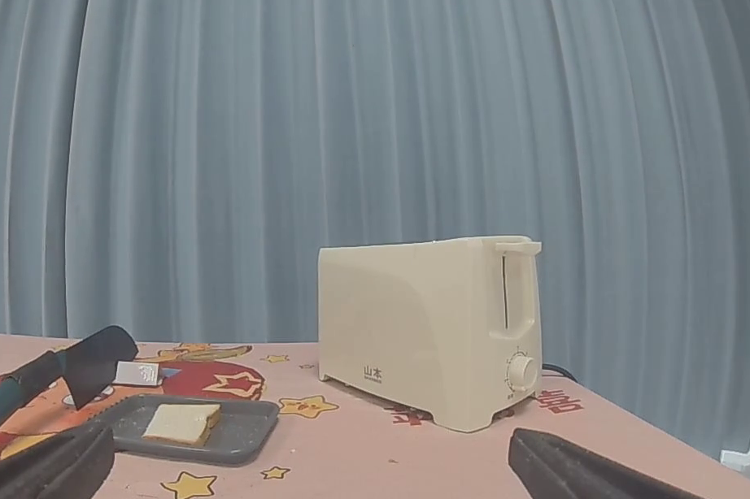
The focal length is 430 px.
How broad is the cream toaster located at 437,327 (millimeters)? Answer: Probably around 149 mm.
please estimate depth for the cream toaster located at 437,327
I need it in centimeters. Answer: About 34.4 cm from the camera.
